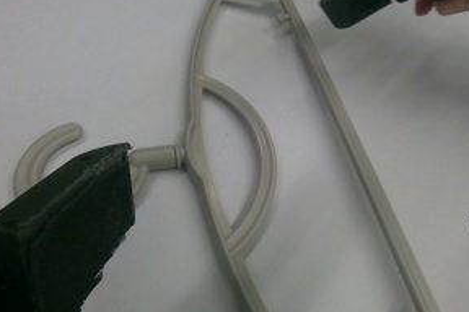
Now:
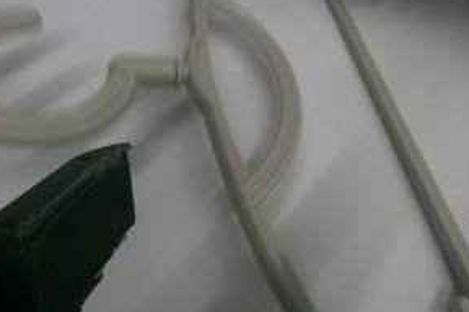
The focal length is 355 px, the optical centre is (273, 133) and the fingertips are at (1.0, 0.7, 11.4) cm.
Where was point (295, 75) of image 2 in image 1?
[275, 139]
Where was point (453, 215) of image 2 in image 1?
[408, 241]
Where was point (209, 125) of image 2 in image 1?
[200, 196]
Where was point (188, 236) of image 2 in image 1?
[181, 286]
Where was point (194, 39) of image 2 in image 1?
[189, 125]
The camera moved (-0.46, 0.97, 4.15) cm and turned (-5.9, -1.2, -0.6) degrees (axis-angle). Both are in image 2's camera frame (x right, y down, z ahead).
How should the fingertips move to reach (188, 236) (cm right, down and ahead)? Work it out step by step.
Same point in image 1: (181, 286)
Lens distortion: too large to triangulate
Depth by eye ≈ 13.6 cm
Right of the camera = (x - centre x) × depth / focal length = (188 - 273) × 13.6 / 355 = -3.3 cm
Down from the camera = (y - centre y) × depth / focal length = (236 - 133) × 13.6 / 355 = 3.9 cm
From the fingertips = (right, down, depth) - fingertips = (-3.3, 3.9, 13.6) - (1.0, 0.7, 11.4) = (-4.3, 3.2, 2.2) cm
If I closed now, would that point be between the fingertips? no
